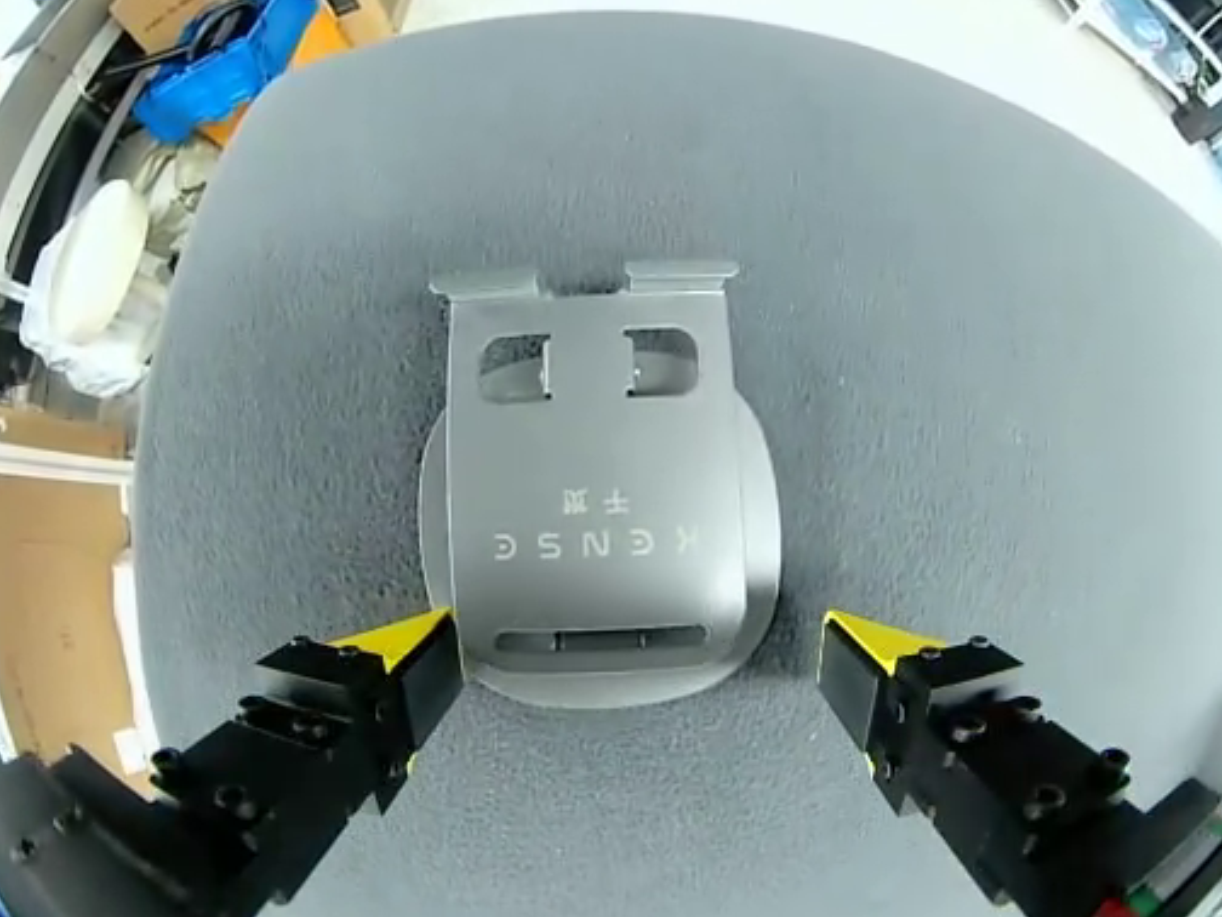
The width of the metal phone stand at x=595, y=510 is 83mm.
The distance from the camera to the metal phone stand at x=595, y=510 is 97mm.
